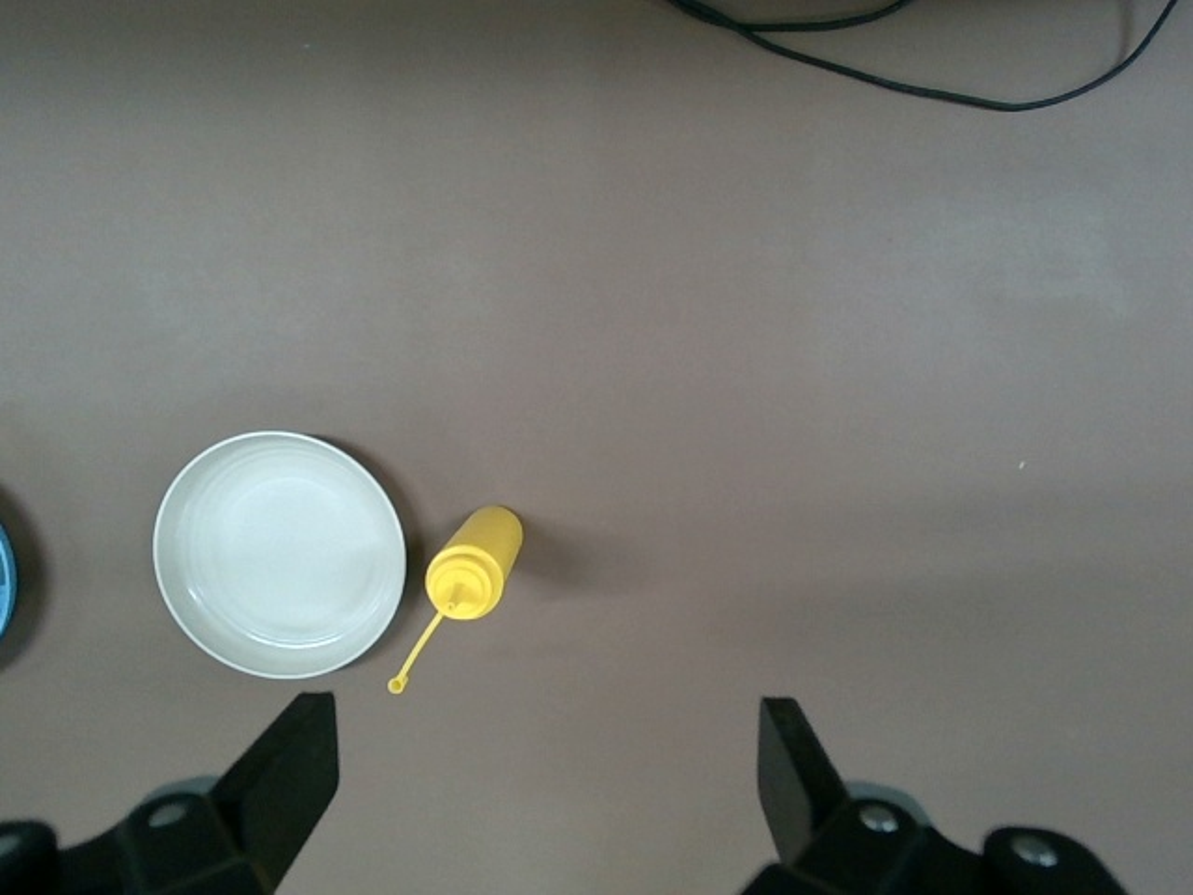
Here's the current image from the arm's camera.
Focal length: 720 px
Query: Set the gripper width for the plate at (280, 549): how wide is it (mm)? Answer in JSON.
Result: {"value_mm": 198}
Query: Compute the depth of the plate at (280, 549) in camera coordinates. Answer in mm. Answer in JSON.
Result: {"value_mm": 580}
Query: Along the viewing direction, how far away is the yellow squeeze bottle (mm)? Answer in JSON.
Result: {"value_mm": 435}
Query: How far is the plate at (280, 549) located from the yellow squeeze bottle at (470, 569) (mm)? Answer in JSON.
Result: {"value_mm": 231}
